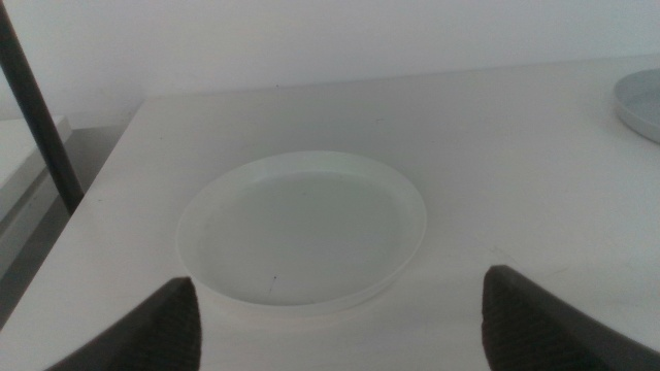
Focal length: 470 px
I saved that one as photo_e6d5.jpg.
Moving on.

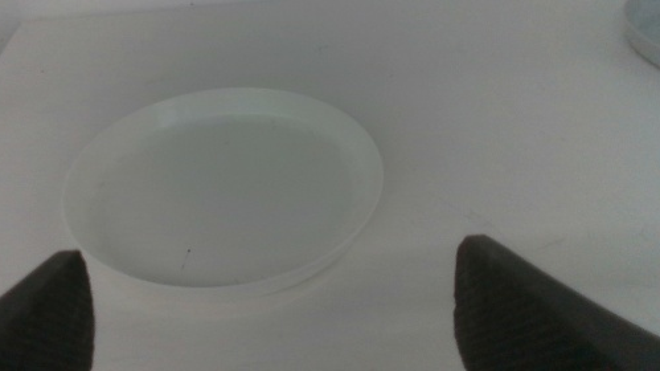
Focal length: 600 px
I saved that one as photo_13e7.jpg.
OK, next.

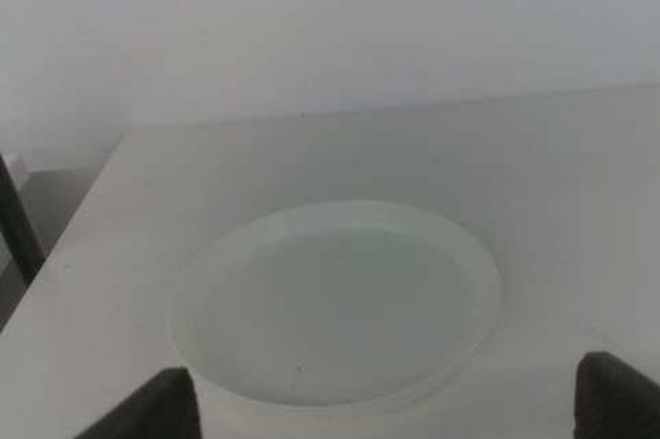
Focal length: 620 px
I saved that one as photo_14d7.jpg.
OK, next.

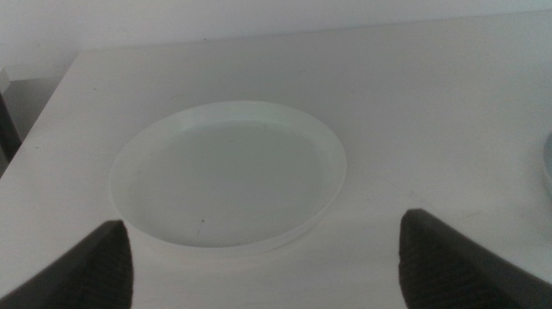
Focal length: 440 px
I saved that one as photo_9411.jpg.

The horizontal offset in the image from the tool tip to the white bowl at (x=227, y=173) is 1.1 inches left.
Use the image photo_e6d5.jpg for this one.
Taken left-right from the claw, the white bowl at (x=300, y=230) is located 1.1 inches left.
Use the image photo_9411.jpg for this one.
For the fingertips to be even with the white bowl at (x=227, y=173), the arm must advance 9.1 inches.
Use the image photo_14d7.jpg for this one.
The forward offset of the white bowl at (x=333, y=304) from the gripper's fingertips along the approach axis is 9.0 inches.
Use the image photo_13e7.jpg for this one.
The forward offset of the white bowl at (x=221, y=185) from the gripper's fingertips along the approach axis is 9.1 inches.
